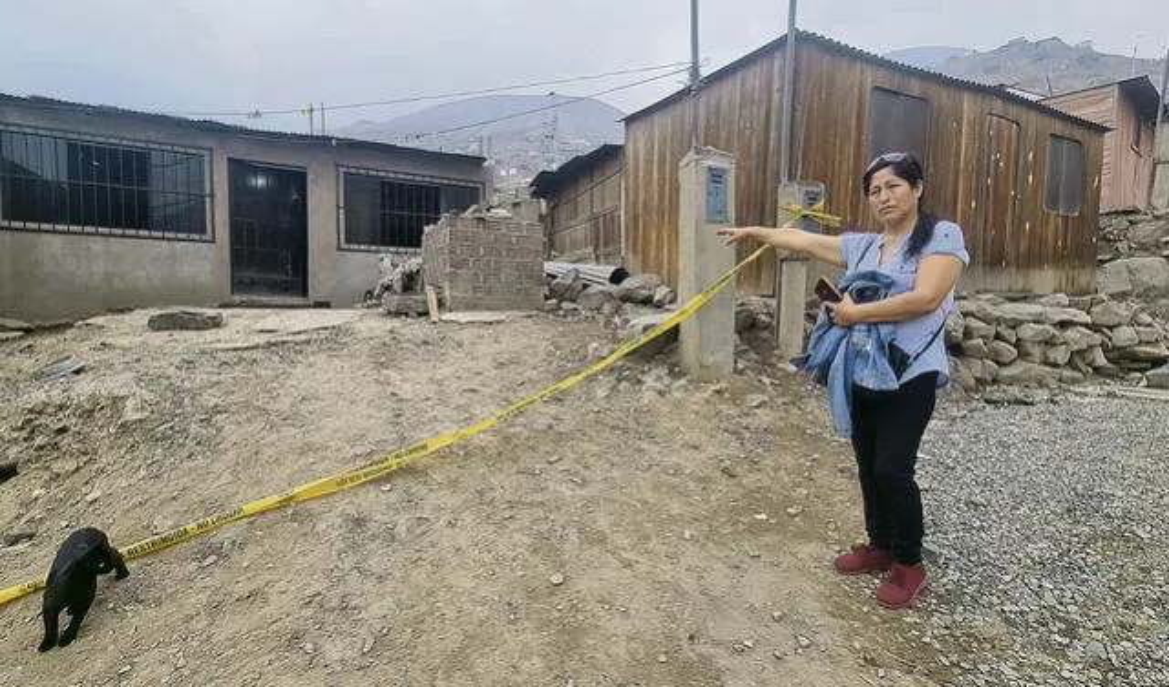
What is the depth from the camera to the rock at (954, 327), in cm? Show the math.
Edge pixels: (956, 310), (954, 344)
True size parallel to the image plane ≈ 36.8 cm
Size in the image = √((956 − 954)² + (344 − 310)²) = 34 px
Focal length ≈ 620 px
Distance = focal length × true size ÷ size in the image = 620 × 36.8 ÷ 34 = 671.1 cm
